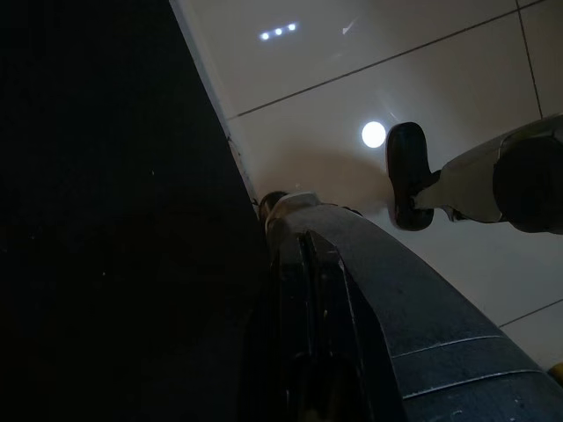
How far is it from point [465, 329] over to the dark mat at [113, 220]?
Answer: 529 mm
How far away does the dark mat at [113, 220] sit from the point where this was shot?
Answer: 534 mm
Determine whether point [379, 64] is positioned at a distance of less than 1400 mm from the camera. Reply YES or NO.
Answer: YES
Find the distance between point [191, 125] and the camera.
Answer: 536 mm
